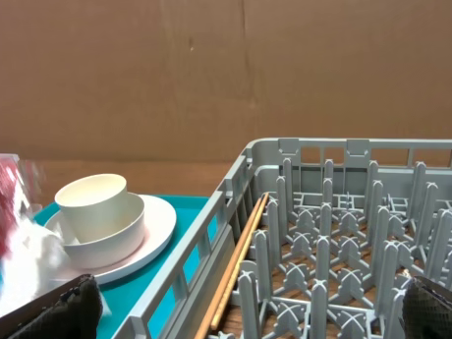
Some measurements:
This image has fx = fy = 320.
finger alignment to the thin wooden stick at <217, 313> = Left 3 cm, then down 16 cm.
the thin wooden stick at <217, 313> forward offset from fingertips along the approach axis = 13 cm.
